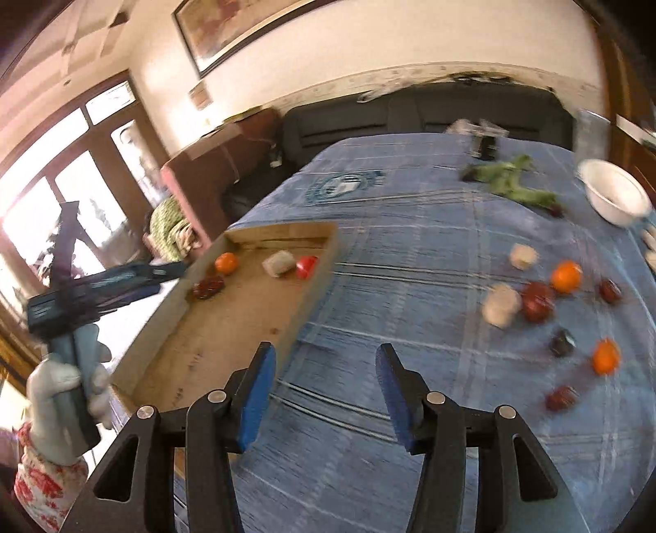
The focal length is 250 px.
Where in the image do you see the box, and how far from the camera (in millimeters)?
(230,328), 267 millimeters

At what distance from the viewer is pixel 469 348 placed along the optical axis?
7.03 inches

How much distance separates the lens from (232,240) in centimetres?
38.9

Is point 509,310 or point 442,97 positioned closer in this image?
point 509,310

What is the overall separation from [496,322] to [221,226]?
1.65 meters

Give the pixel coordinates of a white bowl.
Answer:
[615,197]

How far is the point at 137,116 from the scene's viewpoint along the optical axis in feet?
6.79

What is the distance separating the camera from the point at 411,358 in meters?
0.19

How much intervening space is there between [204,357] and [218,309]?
0.233ft

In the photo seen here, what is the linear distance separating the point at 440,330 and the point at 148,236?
2767 millimetres

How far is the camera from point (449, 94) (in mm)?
871

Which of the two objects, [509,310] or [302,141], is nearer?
[509,310]

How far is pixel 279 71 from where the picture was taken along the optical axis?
1355 millimetres

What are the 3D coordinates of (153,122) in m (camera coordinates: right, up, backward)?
(-2.294, 2.163, -2.301)

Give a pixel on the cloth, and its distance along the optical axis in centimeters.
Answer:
[410, 295], 23.6 centimeters

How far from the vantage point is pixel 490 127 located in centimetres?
68.6

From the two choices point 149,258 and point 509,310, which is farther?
point 149,258

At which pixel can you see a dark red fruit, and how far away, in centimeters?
[537,301], 15.5 centimeters

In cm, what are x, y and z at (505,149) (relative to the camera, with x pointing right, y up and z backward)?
(40.4, 29.8, -39.3)

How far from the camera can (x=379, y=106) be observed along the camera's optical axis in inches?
43.15

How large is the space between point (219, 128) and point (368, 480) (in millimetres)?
1839
